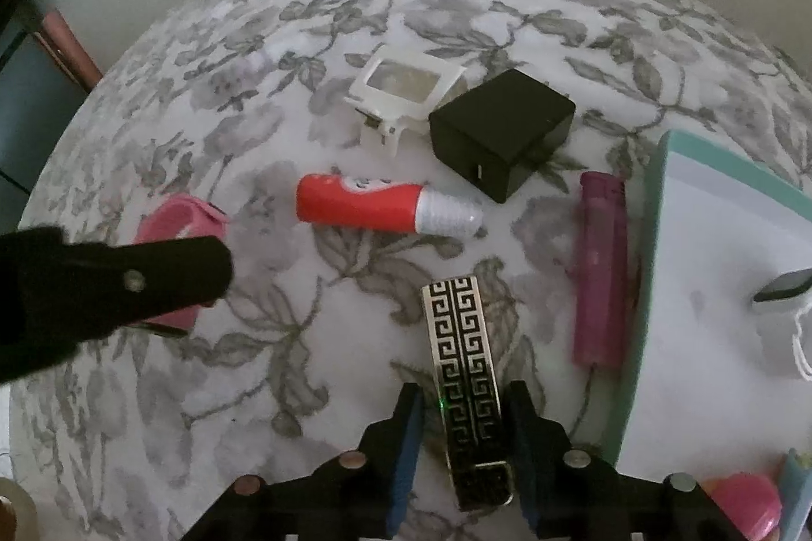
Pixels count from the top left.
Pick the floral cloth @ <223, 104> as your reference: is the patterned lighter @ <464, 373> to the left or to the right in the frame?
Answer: right
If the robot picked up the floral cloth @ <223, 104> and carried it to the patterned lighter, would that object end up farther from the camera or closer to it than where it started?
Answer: closer
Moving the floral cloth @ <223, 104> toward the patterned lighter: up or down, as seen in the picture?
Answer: down
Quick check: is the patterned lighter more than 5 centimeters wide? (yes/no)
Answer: no
